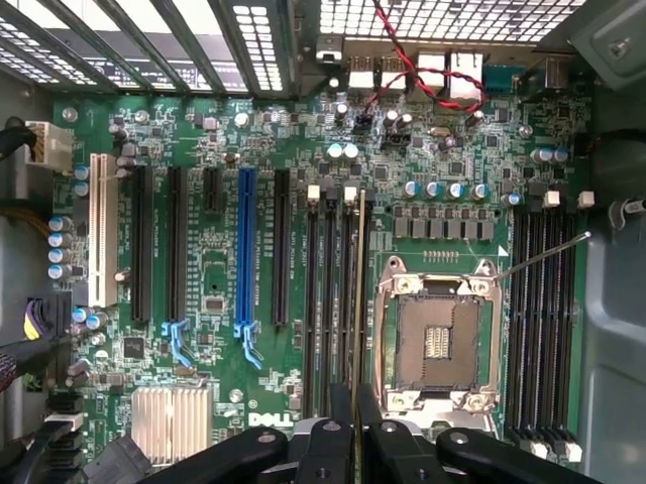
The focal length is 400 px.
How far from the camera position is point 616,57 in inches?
6.87

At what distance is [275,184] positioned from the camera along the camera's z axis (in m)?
0.229

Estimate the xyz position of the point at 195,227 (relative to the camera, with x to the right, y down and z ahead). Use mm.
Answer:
(-76, -12, 237)

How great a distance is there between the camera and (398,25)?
189 mm

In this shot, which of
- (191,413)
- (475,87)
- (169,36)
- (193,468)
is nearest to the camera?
(193,468)

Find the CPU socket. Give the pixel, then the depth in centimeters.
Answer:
(437, 342), 24.2 centimeters

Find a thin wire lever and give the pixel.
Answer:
(546,253)

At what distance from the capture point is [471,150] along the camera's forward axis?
24.1 centimetres

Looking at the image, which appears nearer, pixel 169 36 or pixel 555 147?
pixel 169 36

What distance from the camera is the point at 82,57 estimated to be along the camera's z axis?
0.191 metres

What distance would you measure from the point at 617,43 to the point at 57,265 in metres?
0.302

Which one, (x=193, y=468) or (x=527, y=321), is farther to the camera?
(x=527, y=321)

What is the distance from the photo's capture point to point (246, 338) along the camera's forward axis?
0.737 ft

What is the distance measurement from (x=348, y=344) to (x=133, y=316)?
0.420 ft

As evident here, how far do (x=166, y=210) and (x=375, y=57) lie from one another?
0.149m

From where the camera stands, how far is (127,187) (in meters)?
0.233

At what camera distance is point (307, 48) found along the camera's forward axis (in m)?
0.213

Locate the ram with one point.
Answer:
(360, 292)

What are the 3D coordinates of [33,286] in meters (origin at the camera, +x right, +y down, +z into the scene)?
(-0.165, 0.023, 0.225)

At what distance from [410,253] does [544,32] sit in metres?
0.132
